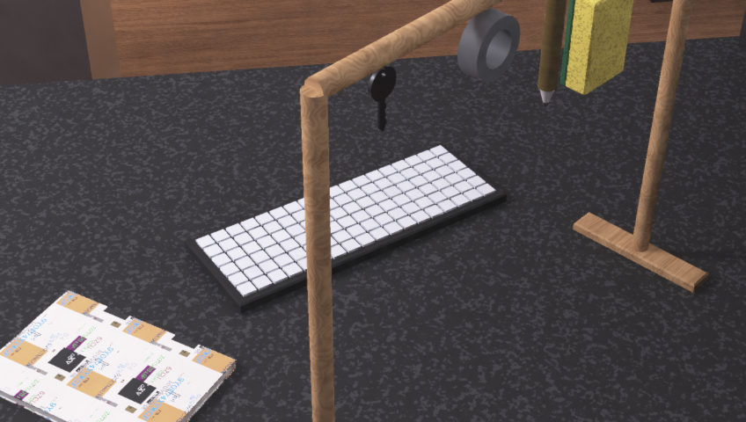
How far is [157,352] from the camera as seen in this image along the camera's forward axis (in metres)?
1.259

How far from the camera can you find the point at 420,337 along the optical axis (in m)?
1.295

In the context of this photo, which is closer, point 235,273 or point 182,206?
point 235,273

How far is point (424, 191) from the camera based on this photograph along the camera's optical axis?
4.811 ft

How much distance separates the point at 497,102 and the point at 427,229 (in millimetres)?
301

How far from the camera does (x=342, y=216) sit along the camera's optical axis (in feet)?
4.687

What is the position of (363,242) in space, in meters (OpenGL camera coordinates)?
(-0.010, -0.035, -1.391)

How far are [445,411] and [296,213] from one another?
1.096ft

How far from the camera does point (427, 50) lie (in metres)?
3.036

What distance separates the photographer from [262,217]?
1425 mm

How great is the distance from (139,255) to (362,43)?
1743 mm

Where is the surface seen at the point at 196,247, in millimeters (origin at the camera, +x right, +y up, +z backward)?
(-197, -41, -1387)

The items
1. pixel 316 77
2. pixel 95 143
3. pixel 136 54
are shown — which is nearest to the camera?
pixel 316 77

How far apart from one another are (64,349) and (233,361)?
0.174m

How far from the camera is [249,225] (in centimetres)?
141.4

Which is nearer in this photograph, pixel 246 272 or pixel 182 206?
pixel 246 272

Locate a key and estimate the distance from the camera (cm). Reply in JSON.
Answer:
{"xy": [381, 90], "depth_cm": 89.7}

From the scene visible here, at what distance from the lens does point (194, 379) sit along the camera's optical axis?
4.034 ft
